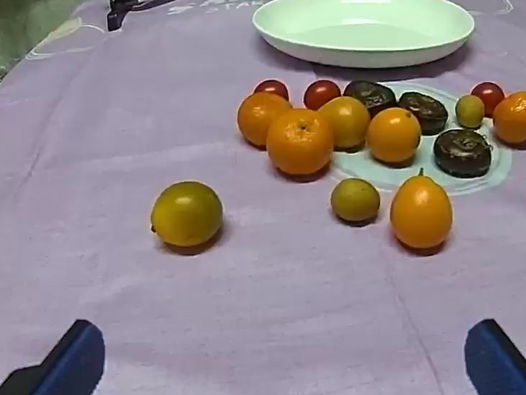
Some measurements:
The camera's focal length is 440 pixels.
Of the two, the white plate and the small orange fruit at x=300, y=139, which is closest to the camera?
[A] the small orange fruit [B] the white plate
Answer:
[A]
Edge to edge, how wide is the small orange fruit at x=300, y=139?
[A] 3.5 inches [B] 0.9 inches [C] 1.7 inches
Answer:
[C]
